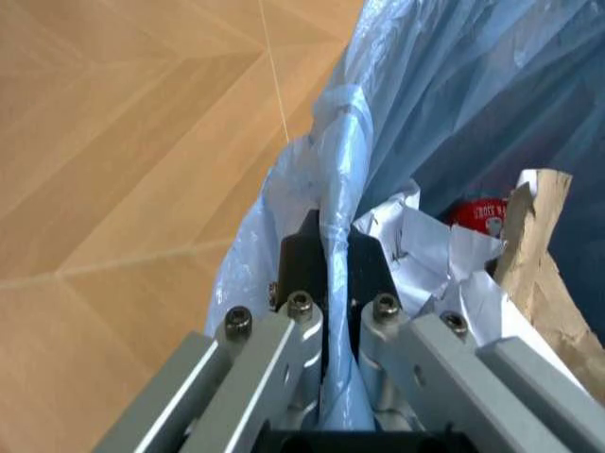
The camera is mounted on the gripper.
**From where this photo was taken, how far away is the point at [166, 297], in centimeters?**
48.0 centimeters.

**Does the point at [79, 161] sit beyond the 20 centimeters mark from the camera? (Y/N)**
Y.

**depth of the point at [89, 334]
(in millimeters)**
448 millimeters.

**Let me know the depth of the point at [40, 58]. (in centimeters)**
69.3 centimeters.

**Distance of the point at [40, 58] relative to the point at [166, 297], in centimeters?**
57.1 centimeters.

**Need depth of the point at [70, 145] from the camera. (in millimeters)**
593 millimeters.

